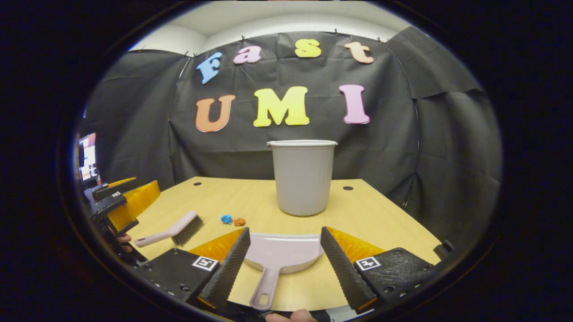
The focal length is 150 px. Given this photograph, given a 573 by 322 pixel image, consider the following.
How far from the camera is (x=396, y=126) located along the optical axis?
71.7 centimetres

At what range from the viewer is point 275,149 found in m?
0.40

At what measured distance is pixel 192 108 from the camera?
0.88 metres

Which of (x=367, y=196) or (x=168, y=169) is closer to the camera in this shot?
(x=367, y=196)

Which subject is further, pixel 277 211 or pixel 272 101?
pixel 272 101

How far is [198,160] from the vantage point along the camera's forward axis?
960 mm

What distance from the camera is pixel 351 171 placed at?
0.85m

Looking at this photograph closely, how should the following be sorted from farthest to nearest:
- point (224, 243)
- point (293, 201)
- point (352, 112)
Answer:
point (352, 112), point (293, 201), point (224, 243)

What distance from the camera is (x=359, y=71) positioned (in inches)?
26.74

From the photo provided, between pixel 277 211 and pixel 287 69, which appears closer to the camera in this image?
pixel 277 211

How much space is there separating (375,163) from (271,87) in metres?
0.88

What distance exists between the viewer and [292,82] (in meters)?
0.78

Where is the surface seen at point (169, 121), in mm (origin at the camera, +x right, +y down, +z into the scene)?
(-1052, -434, 908)

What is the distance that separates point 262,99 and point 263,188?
0.62 meters

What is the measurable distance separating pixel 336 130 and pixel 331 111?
0.454 ft

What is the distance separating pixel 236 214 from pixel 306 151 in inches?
12.58

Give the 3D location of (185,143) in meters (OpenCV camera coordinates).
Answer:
(-0.821, -0.189, 0.932)

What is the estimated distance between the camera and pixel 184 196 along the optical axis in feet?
1.79

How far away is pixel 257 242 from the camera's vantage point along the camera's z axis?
11.26 inches

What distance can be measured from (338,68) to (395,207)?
95.8 centimetres

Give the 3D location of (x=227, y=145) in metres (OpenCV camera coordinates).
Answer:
(-0.408, -0.150, 0.908)

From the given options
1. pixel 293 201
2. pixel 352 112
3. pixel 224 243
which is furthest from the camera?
pixel 352 112

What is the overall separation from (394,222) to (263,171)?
0.78 metres
